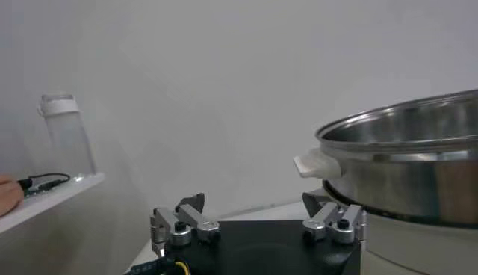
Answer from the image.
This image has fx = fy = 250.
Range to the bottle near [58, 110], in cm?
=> 55.2
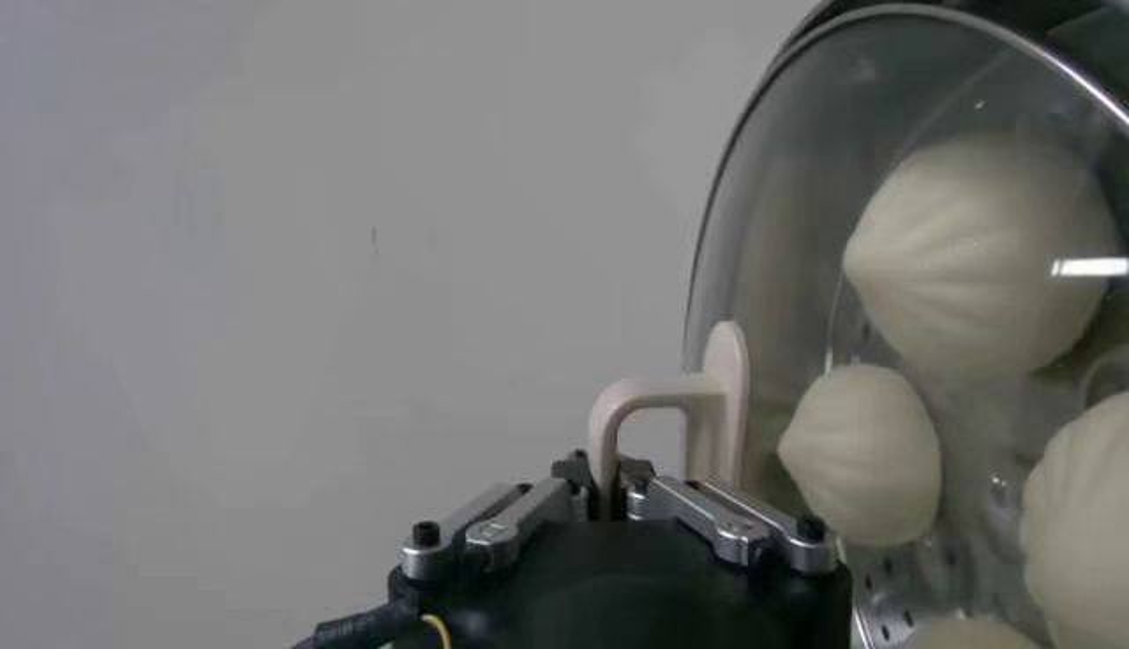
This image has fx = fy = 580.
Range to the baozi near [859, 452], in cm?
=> 24.1
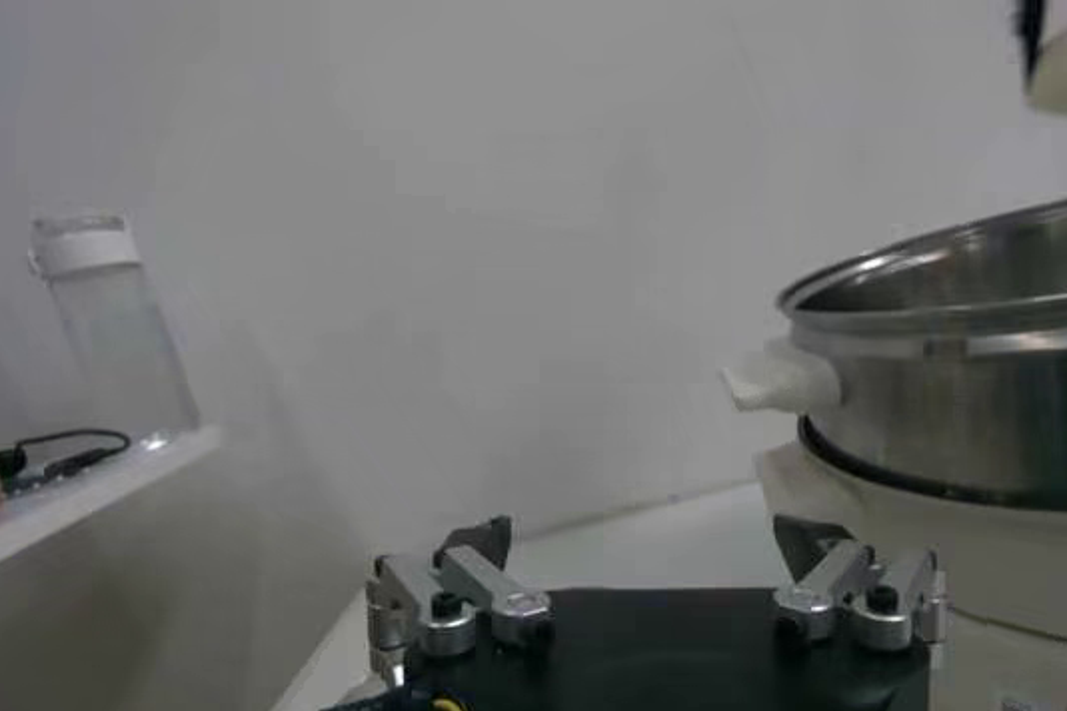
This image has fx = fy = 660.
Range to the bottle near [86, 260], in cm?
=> 54.1
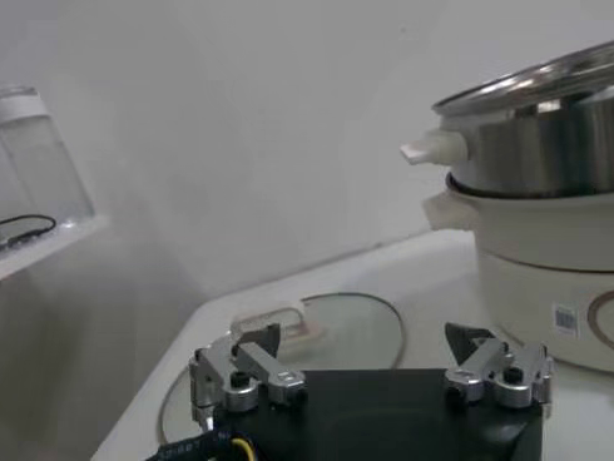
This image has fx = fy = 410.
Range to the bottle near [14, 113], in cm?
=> 55.8
